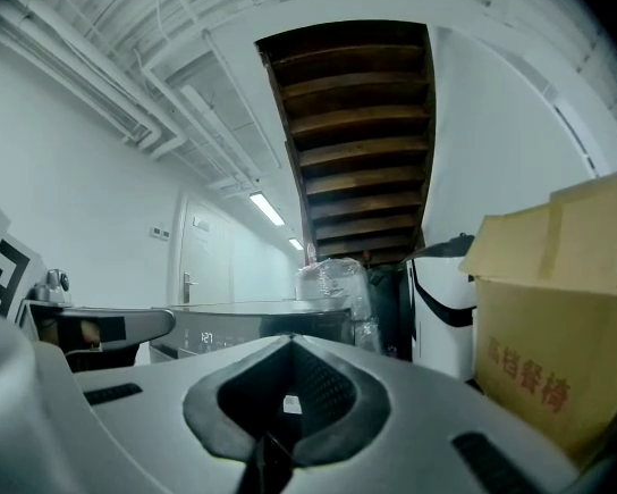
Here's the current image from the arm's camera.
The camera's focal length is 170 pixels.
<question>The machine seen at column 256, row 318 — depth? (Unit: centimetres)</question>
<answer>Approximately 28 cm.</answer>
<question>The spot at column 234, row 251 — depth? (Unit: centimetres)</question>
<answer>Approximately 255 cm.</answer>
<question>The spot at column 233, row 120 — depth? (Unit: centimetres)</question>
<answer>Approximately 144 cm.</answer>
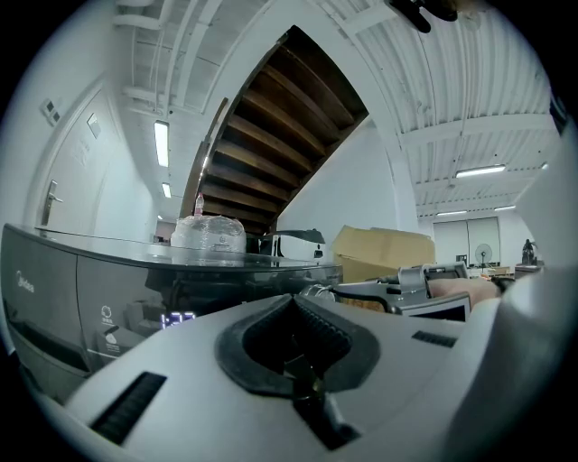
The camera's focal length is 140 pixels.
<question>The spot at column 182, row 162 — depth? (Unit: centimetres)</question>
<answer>Approximately 222 cm.</answer>
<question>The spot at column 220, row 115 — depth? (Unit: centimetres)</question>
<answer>Approximately 115 cm.</answer>
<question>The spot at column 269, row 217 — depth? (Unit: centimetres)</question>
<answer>Approximately 230 cm.</answer>
